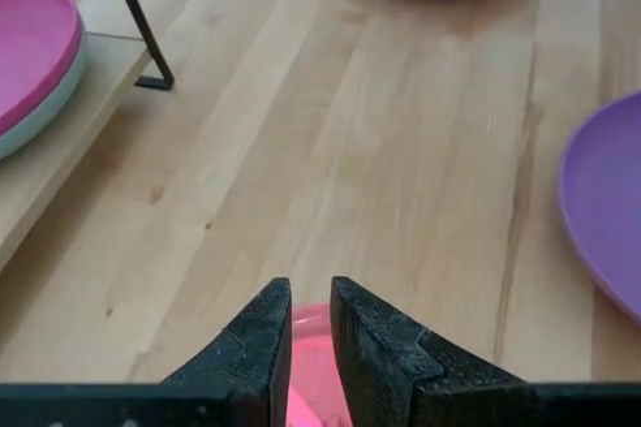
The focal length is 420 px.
wrist-cam fingertip alignment to the pale teal plate at column 14, row 138 (mm) = left by 168, up by 19
wrist-cam fingertip alignment to the large purple plate at column 623, row 164 (mm) = right by 213, up by 3
the large purple plate at column 623, row 164 approach depth from the fingertips (mm) = 167
TCP to the pale teal plate at column 14, row 138 along tool axis (mm) = 163
